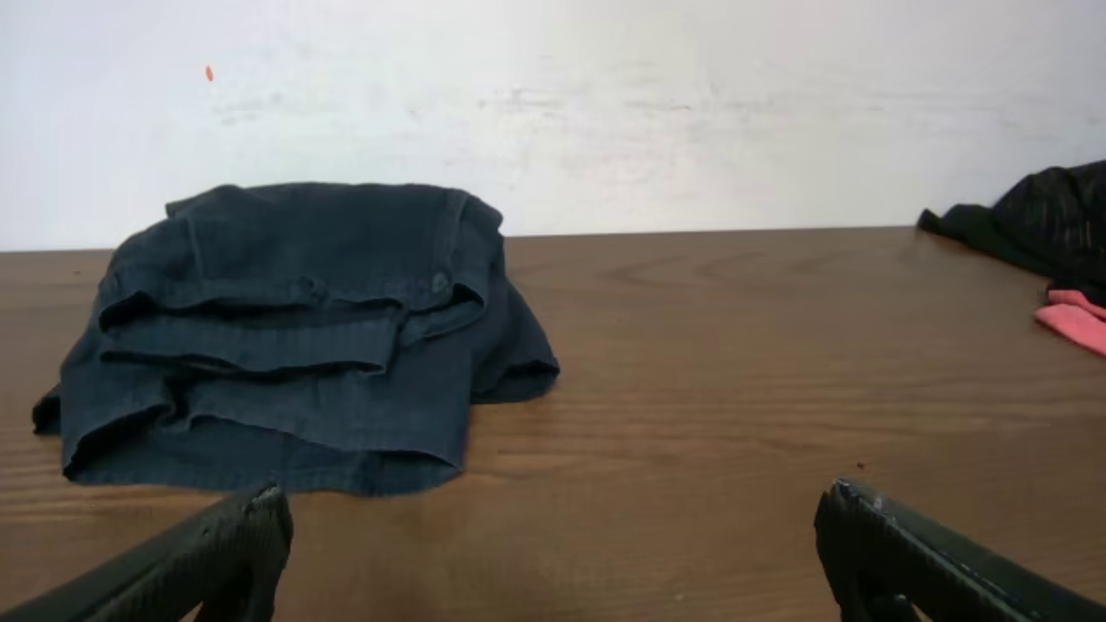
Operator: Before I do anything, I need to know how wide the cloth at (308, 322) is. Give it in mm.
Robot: 277 mm
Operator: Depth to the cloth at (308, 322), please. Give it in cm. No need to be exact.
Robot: 36 cm
